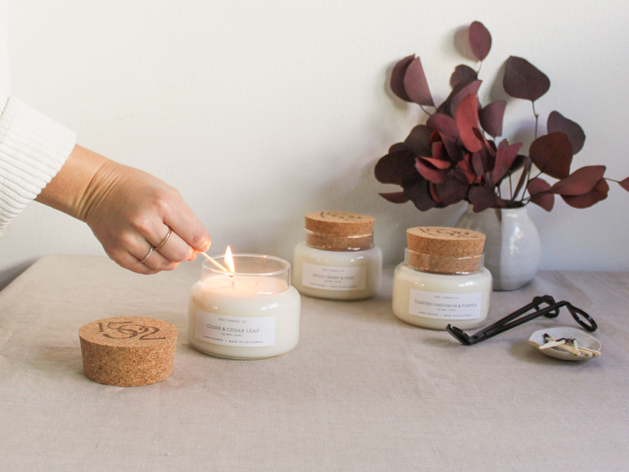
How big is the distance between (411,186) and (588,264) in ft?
1.64

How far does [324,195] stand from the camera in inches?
49.0

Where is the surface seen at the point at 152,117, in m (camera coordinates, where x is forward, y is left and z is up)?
(1.18, 0.32, 0.23)

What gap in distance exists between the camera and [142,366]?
66 centimetres

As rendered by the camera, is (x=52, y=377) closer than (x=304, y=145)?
Yes

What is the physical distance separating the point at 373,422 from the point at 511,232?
609 mm

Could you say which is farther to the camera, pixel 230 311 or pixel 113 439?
pixel 230 311

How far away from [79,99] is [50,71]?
71 mm

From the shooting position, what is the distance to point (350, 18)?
1160mm

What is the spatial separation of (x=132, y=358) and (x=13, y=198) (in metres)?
0.22

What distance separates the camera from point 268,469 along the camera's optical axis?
519 millimetres

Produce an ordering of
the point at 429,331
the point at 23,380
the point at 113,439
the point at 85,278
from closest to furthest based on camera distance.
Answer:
1. the point at 113,439
2. the point at 23,380
3. the point at 429,331
4. the point at 85,278

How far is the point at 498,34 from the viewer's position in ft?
3.87

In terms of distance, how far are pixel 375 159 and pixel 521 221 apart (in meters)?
0.32

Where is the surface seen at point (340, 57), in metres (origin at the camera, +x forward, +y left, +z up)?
(1.17, -0.05, 0.35)

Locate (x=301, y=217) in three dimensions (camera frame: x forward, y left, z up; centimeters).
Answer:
(125, 3, 4)

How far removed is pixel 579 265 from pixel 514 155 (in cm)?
38

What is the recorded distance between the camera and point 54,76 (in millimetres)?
1158

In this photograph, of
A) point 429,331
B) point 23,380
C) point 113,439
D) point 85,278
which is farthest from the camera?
point 85,278

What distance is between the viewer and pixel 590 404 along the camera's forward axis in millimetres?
654

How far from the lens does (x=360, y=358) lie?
0.78 m

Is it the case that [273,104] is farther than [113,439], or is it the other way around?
[273,104]

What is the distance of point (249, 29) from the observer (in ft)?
3.79
